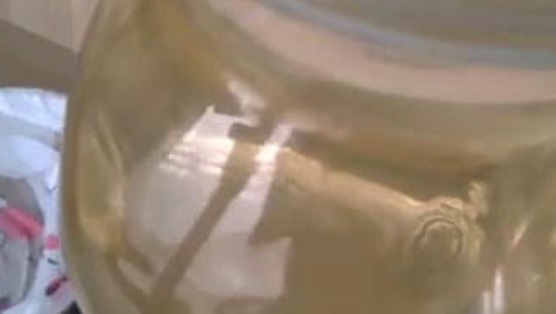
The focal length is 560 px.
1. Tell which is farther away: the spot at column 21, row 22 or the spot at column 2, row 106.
the spot at column 21, row 22
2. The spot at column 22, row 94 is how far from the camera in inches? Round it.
18in
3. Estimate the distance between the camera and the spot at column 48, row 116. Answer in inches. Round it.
19in
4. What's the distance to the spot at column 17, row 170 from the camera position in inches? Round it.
19in
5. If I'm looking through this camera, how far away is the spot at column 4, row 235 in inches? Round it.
18in
